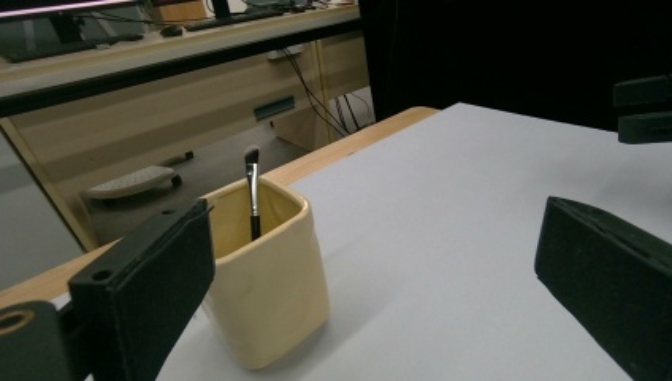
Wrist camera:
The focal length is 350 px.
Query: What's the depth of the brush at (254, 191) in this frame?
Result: Roughly 25.9 centimeters
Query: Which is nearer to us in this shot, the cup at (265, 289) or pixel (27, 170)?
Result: The cup at (265, 289)
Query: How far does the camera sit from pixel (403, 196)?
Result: Roughly 42.1 centimeters
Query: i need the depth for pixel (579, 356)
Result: Roughly 23.0 centimeters
